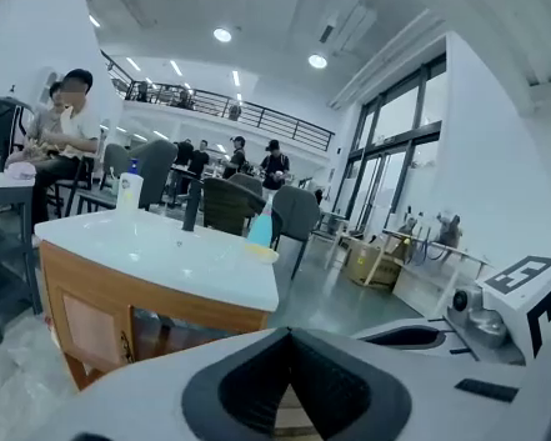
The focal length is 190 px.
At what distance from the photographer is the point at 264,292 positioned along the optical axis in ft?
1.210

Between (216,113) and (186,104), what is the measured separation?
103.4cm

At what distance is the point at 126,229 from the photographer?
47.6 cm

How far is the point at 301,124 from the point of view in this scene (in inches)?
228.08

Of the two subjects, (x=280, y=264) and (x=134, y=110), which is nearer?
(x=280, y=264)

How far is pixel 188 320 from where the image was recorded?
341 millimetres

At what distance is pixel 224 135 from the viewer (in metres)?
5.572

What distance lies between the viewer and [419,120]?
9.369ft

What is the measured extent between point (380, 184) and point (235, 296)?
4.224 m

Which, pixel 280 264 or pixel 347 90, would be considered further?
pixel 347 90

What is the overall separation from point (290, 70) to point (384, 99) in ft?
9.719

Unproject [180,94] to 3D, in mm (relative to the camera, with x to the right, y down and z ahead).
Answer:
(-3072, -4095, 5190)

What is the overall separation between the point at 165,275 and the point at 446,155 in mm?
3112

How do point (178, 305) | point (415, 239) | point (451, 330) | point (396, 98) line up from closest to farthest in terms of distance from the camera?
1. point (451, 330)
2. point (178, 305)
3. point (415, 239)
4. point (396, 98)

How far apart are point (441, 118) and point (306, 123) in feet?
13.521

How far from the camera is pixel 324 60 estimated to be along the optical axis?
4370 mm

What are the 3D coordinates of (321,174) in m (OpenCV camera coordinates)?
(1.478, -1.509, 5.907)

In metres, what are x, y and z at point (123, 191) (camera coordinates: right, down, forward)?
(-0.534, -0.108, 0.565)

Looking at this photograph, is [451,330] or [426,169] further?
[426,169]

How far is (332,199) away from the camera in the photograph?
209.09 inches

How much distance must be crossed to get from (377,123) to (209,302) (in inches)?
219.82

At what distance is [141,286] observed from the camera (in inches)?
12.68

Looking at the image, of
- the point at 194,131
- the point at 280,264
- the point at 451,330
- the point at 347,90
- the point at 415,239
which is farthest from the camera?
the point at 194,131
